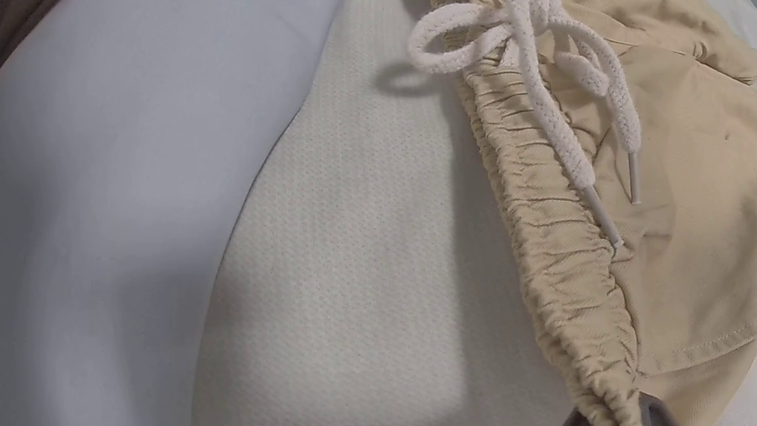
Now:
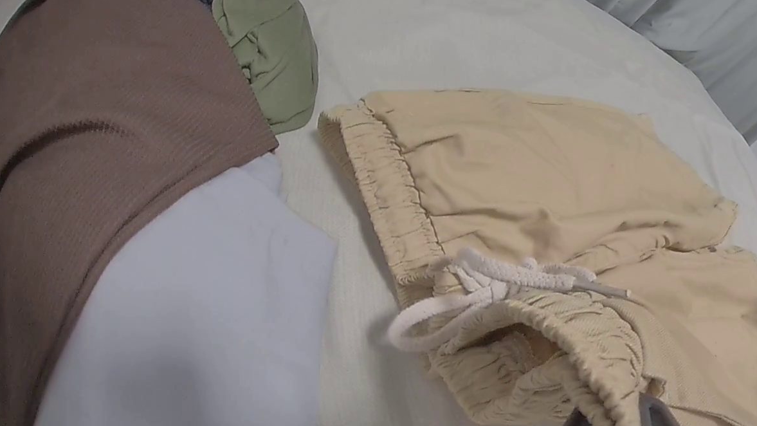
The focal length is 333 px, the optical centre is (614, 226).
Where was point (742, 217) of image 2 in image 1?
out of view
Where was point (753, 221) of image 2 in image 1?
out of view
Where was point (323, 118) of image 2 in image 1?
out of view
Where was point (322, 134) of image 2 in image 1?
out of view
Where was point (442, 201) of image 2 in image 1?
out of view
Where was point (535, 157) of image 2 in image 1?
out of view
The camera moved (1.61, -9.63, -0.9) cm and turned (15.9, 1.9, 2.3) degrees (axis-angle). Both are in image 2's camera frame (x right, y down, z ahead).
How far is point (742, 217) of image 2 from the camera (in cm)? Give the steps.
Same point in image 1: out of view, so can't triangulate
Depth by eye ≈ 58.9 cm
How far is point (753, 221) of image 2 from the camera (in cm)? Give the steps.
Same point in image 1: out of view, so can't triangulate
Depth by eye ≈ 62.2 cm
